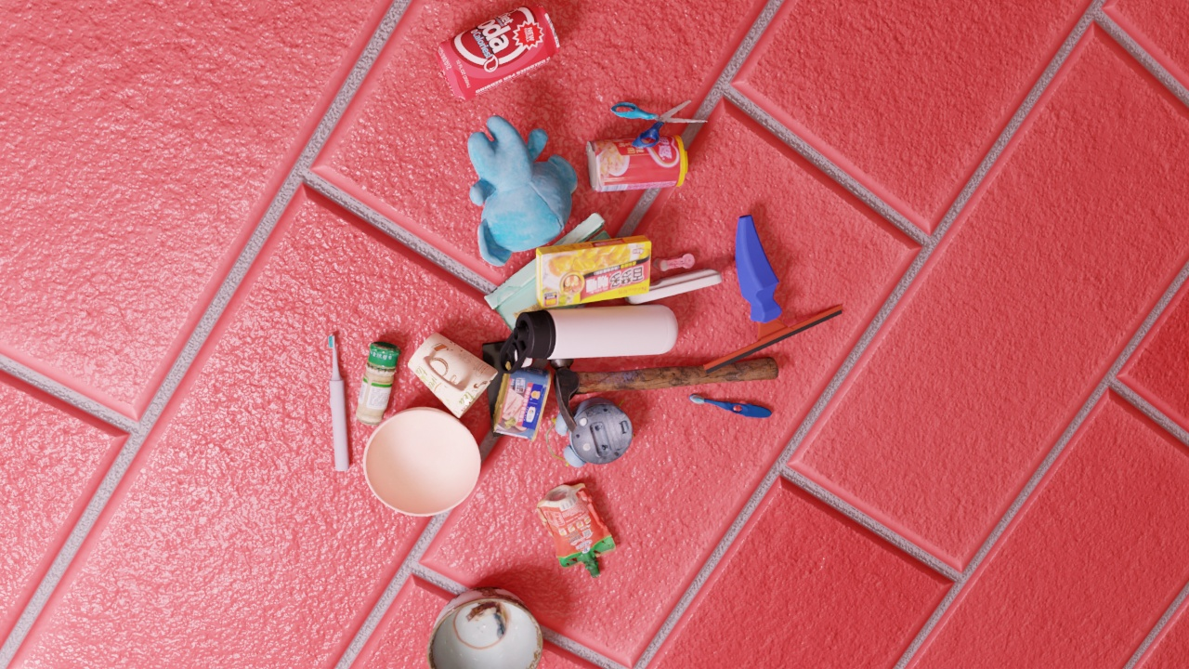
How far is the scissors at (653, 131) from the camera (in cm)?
111.1
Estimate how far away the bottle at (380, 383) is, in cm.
113.5
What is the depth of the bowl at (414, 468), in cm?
115.1
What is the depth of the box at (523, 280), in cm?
113.1
